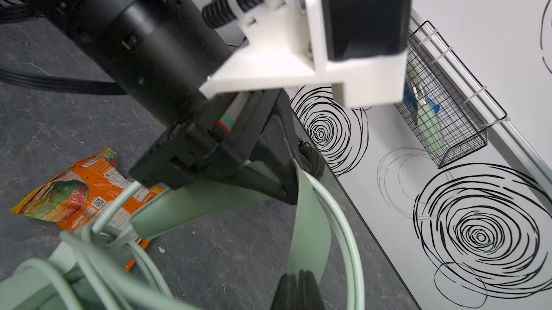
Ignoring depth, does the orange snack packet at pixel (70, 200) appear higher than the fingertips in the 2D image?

yes

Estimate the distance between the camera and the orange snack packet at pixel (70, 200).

29.2 centimeters

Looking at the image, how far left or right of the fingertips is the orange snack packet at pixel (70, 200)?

left: 28.0 centimeters

